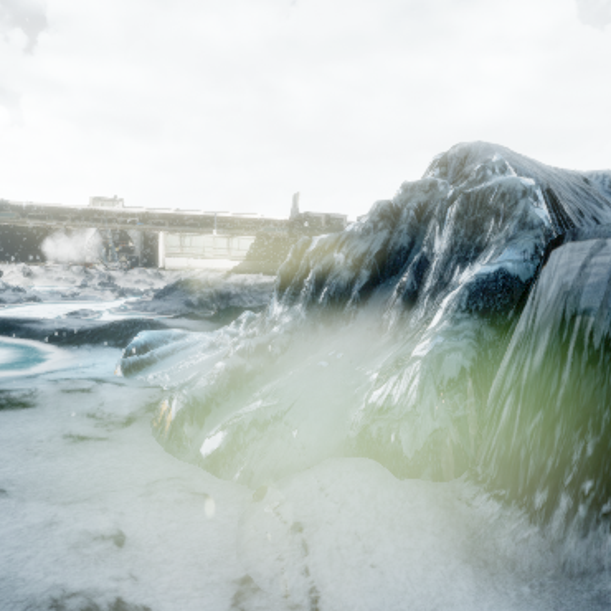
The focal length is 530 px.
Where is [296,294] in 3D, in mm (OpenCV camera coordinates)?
(-162, -183, 8837)

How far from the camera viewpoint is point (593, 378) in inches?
167

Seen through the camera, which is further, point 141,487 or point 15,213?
point 15,213

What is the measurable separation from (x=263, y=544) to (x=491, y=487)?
212 cm

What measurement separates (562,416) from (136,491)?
4554 mm

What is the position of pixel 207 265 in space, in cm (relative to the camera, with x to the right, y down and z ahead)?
(-752, -309, 3987)

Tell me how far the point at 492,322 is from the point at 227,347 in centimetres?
643

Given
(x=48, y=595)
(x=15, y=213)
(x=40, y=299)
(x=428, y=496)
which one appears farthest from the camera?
(x=15, y=213)

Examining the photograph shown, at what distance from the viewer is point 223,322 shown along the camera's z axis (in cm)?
1734

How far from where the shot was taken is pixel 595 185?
1074 cm

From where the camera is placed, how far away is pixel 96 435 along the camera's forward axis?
7703 millimetres

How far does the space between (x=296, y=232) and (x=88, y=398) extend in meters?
33.6

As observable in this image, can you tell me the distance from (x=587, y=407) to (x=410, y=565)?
188cm

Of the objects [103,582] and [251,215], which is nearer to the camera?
[103,582]

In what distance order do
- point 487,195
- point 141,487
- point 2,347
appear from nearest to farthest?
1. point 141,487
2. point 487,195
3. point 2,347

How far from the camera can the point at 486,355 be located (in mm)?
5474

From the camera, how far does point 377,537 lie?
15.4 feet

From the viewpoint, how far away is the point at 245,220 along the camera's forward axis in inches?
1673

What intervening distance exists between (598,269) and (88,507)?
17.8 ft

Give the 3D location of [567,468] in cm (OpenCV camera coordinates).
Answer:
(202, 126, 423)

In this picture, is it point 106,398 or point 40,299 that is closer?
point 106,398

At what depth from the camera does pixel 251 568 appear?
4640 mm

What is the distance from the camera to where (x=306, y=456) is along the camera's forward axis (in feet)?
20.2
